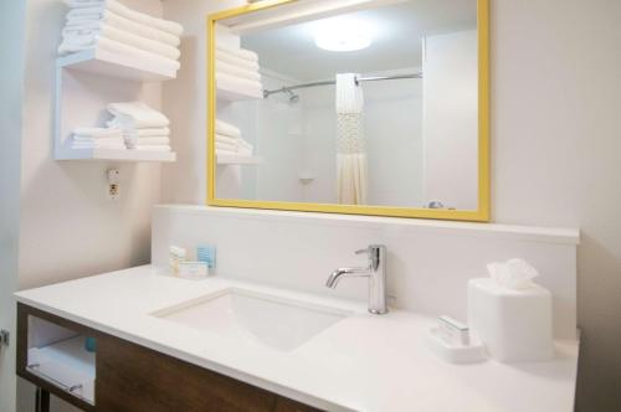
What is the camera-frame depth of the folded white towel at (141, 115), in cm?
152.2
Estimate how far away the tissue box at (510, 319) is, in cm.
84.2
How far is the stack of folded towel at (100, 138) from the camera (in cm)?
139.8
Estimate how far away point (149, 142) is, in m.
1.528
